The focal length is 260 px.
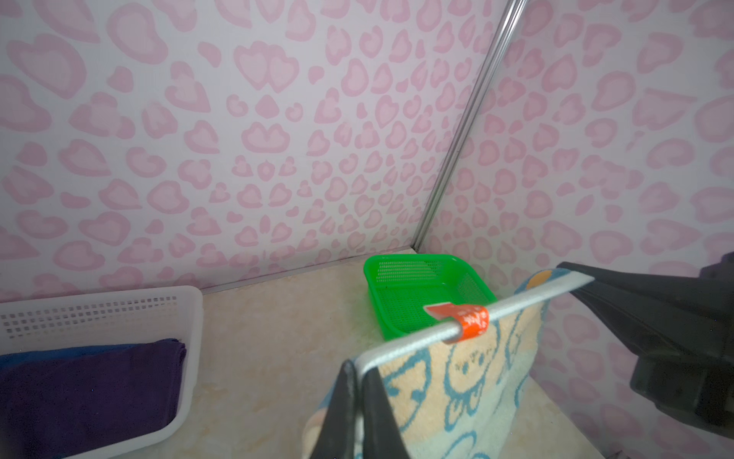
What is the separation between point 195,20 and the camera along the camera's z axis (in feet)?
1.356

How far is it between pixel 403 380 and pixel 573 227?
0.726 metres

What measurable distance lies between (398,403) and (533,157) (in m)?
0.766

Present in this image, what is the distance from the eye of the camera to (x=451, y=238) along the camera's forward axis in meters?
0.931

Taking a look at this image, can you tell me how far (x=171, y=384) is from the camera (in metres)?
0.462

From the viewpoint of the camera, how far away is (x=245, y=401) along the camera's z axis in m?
0.496

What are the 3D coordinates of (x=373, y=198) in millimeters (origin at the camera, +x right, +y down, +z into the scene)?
(52, -91, 817)

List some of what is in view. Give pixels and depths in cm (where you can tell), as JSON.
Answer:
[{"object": "blue towel", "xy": [39, 358]}, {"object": "purple towel", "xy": [87, 393], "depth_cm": 42.4}, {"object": "white basket", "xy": [99, 314], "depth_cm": 48.8}]

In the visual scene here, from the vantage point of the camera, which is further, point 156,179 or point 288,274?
point 288,274

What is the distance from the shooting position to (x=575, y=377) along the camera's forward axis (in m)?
0.655

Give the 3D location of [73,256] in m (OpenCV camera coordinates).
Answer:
(-0.557, 0.050, 0.502)

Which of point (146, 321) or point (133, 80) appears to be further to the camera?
point (146, 321)

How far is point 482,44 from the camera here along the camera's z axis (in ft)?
2.293

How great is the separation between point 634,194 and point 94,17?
39.03 inches

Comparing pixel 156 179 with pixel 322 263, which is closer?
pixel 156 179

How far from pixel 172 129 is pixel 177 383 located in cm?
43.5

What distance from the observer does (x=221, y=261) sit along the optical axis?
67.1cm

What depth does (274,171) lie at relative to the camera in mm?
612
